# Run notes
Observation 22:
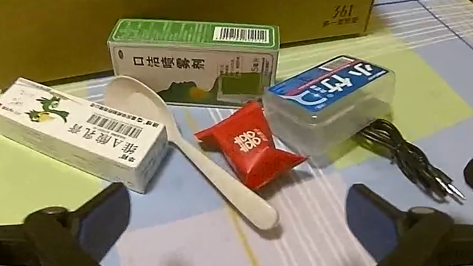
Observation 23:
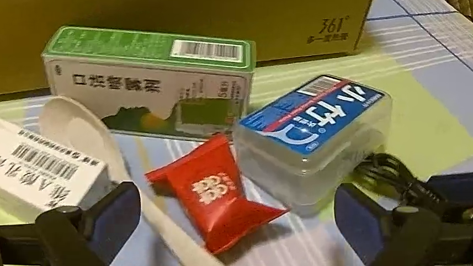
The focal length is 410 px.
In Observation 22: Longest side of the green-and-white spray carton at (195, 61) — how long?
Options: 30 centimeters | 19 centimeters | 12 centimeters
12 centimeters
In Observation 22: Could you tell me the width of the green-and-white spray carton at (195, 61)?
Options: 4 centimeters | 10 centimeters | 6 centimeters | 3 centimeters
6 centimeters
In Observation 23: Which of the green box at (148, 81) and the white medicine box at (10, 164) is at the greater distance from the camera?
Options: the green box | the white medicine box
the green box
